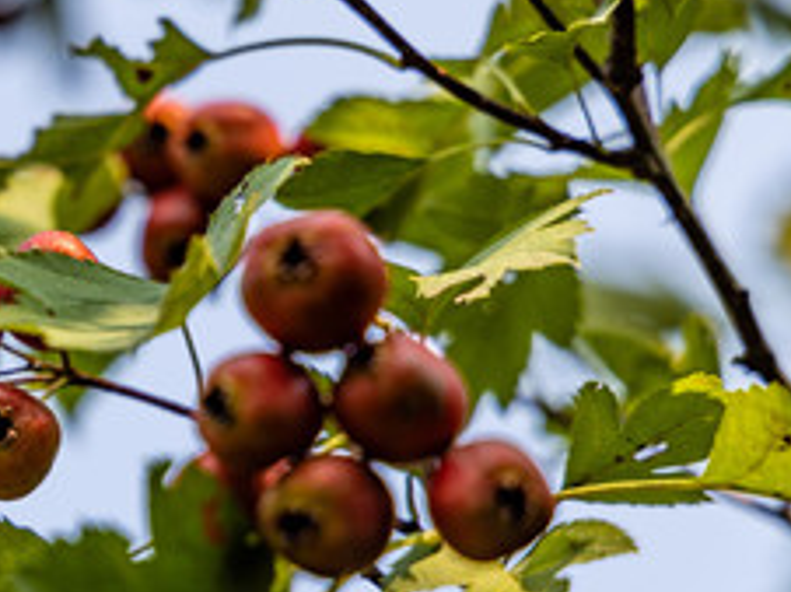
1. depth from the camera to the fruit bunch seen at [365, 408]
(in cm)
28.6 centimetres
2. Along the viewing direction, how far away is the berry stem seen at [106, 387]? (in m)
0.315 metres
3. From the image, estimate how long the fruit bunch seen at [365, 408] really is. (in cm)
3.7 centimetres
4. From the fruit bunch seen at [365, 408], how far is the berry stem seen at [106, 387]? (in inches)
1.5 inches
